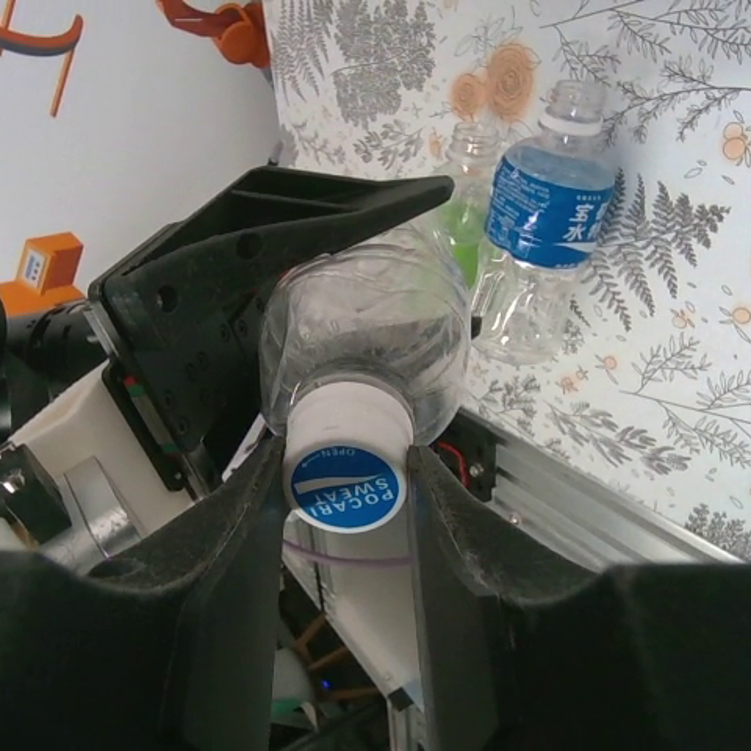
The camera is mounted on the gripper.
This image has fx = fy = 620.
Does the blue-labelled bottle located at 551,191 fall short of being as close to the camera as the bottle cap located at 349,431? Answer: yes
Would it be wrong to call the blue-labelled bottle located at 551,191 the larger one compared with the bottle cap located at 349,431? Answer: no
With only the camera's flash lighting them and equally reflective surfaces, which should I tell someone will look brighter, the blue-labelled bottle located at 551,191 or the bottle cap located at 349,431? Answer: the bottle cap
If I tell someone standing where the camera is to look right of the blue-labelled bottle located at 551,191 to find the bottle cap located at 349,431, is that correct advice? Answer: no
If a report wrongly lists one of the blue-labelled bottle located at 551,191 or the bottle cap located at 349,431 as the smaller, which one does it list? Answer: the blue-labelled bottle
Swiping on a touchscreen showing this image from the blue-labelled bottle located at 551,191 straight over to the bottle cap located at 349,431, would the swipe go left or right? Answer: left
